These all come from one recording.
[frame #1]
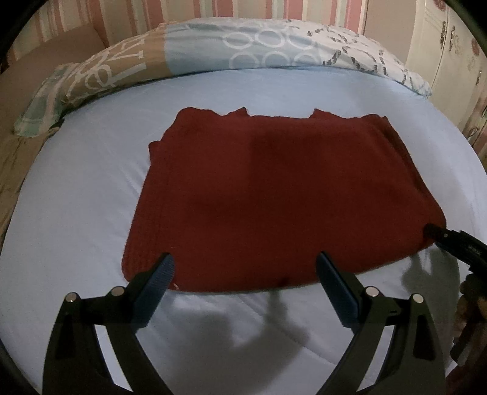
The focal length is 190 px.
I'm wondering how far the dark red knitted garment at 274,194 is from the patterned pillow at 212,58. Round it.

0.50 metres

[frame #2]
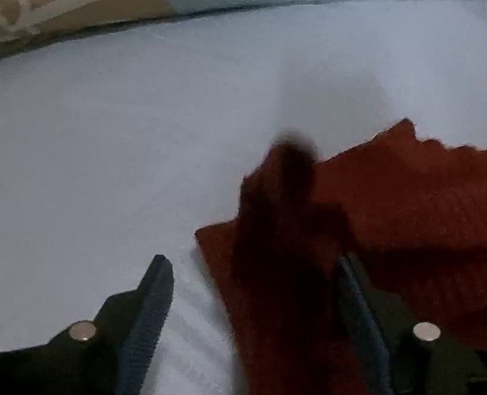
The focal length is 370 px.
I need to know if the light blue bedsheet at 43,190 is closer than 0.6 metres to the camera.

yes

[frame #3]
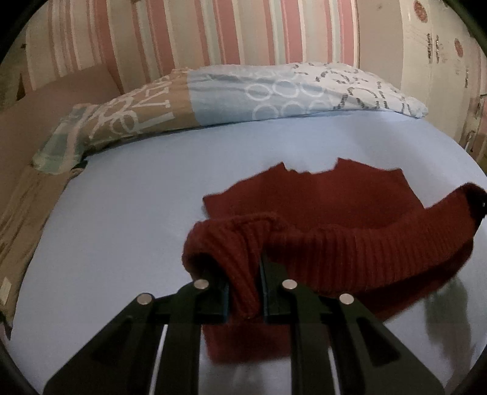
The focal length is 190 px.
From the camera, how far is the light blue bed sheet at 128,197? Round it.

0.38 metres

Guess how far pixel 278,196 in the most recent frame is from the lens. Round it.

0.31 metres

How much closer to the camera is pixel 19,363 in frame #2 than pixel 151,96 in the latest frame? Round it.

0.49 metres

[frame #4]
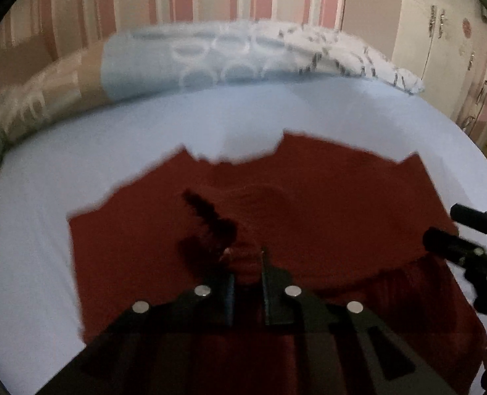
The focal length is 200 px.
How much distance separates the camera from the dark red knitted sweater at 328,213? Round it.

0.18 metres

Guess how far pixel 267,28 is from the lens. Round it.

0.50 metres

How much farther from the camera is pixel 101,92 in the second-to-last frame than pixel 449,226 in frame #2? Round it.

0.81 metres

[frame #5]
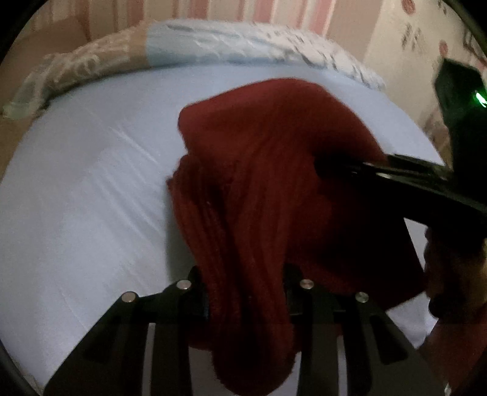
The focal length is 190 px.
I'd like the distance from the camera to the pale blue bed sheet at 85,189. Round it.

0.21 metres

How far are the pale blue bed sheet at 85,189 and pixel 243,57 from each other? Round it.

0.67 metres

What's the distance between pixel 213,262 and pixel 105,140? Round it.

0.35 metres

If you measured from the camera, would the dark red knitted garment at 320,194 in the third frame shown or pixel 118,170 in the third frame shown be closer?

the dark red knitted garment at 320,194 in the third frame shown

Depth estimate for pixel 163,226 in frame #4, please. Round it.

0.18 metres

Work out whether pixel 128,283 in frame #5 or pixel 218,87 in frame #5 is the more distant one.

pixel 218,87 in frame #5

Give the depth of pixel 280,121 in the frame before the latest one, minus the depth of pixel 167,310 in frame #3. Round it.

0.26 metres

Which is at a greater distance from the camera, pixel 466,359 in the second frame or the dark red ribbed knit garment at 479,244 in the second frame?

the dark red ribbed knit garment at 479,244 in the second frame

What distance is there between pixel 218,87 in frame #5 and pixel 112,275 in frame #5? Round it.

0.47 metres

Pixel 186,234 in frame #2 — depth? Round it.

0.24 metres

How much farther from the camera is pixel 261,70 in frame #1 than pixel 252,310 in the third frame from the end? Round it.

0.38 metres

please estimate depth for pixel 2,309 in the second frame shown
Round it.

0.22 metres

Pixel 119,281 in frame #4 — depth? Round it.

0.14 metres

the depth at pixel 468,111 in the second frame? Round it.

0.28 metres

